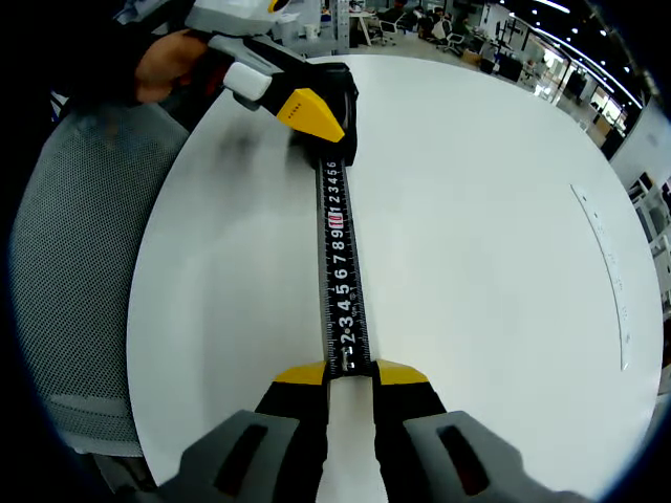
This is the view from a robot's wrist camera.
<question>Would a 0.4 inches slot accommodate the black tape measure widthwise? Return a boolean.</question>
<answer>false</answer>
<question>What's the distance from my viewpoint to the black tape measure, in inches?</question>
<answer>4.7 inches</answer>
